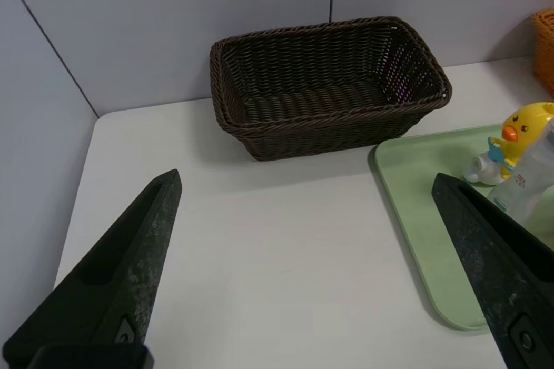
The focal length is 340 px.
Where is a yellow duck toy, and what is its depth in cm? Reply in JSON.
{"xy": [524, 125], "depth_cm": 37.0}
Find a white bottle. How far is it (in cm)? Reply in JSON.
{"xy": [550, 157], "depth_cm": 31.0}
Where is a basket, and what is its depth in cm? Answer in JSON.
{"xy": [325, 87], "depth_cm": 56.9}
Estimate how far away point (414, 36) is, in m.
0.487
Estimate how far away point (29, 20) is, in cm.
44.1
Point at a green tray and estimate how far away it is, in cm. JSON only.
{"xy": [414, 157], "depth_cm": 48.5}
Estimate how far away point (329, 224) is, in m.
0.432
